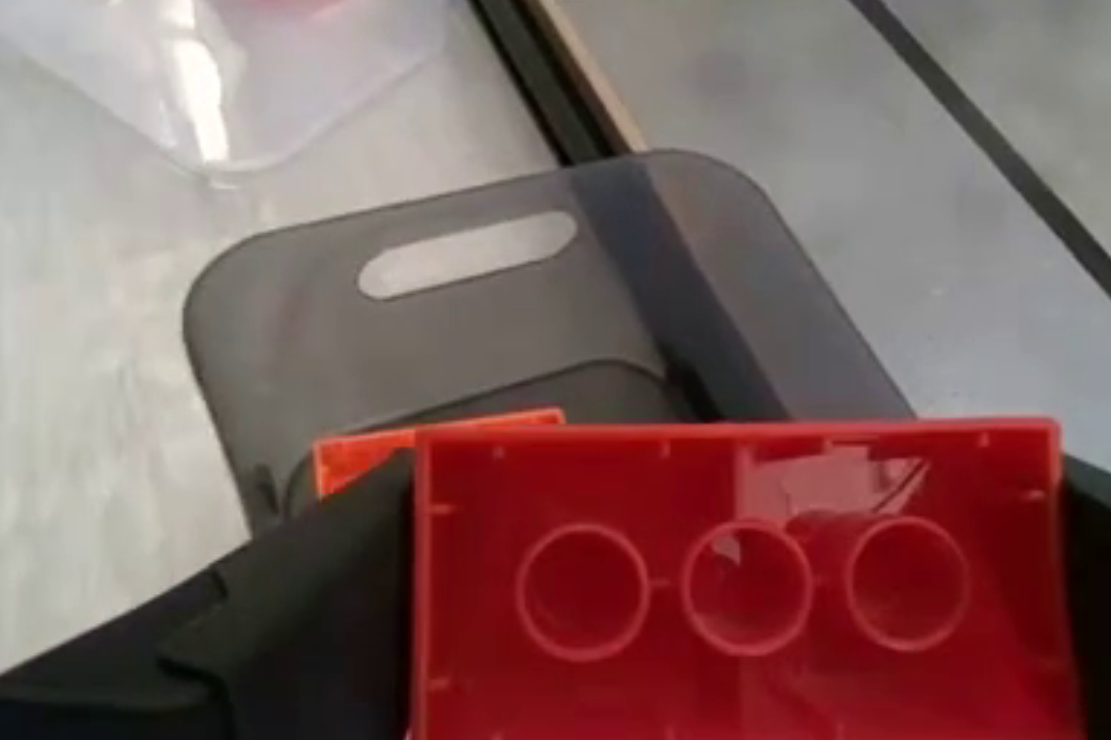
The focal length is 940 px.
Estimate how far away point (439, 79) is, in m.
0.36
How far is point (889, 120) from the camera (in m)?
1.56
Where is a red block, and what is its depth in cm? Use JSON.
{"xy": [723, 593], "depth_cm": 8.7}
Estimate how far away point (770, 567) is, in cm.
8.6
